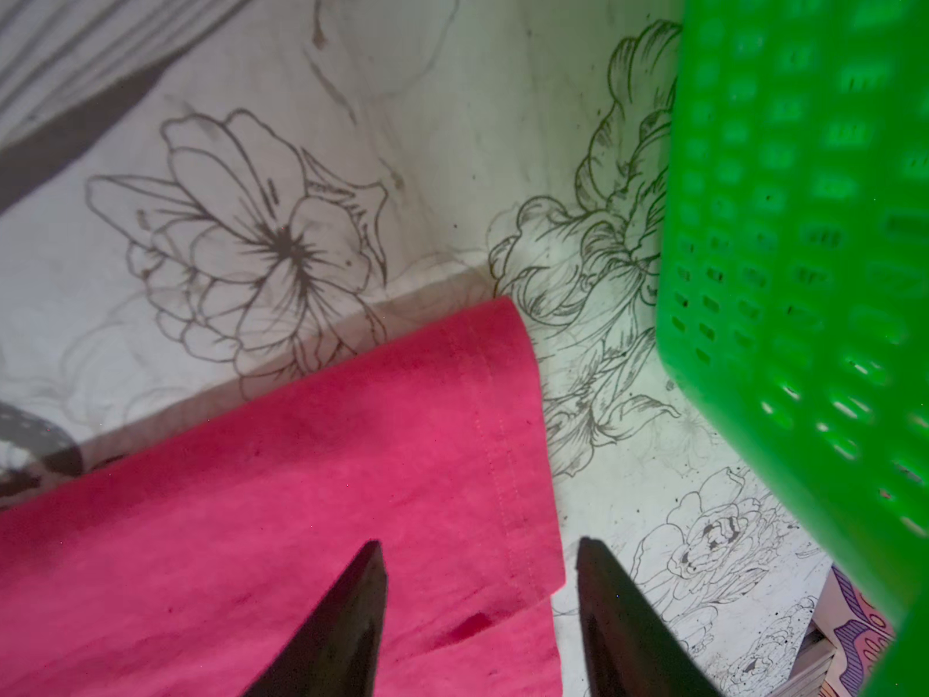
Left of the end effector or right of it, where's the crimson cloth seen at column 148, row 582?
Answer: left
